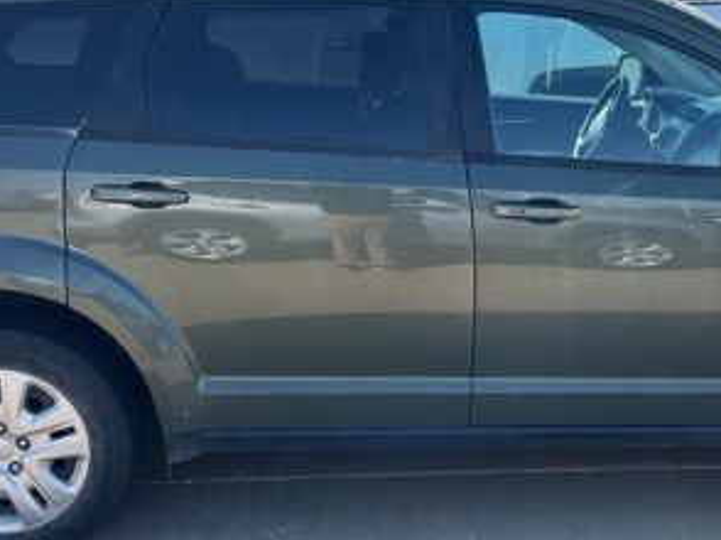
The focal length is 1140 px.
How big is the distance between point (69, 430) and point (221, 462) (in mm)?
899

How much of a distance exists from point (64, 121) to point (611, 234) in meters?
1.71

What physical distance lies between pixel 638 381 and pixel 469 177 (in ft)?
2.88

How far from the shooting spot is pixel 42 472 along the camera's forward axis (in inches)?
145

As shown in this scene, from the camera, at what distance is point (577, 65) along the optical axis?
392 centimetres

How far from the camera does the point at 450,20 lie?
3590mm

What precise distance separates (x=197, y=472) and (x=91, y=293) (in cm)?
109

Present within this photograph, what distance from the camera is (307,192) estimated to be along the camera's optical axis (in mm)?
3504

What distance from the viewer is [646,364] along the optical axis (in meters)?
3.65

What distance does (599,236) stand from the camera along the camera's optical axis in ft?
11.5

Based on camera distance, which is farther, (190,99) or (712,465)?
(712,465)

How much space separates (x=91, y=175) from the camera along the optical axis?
3.51 metres

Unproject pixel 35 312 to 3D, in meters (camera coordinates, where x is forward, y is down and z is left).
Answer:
(3.70, 0.13, 1.01)

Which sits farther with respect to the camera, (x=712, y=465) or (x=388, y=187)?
(x=712, y=465)

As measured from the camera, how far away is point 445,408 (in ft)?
12.1

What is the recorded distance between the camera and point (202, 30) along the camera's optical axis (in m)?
3.61

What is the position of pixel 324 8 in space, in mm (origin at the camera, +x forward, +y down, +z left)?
(3618, -826, 110)

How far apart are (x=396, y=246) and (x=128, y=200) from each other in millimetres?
814

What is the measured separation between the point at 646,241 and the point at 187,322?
145 centimetres

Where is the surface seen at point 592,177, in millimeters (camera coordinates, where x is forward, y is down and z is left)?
(3531, -289, -727)
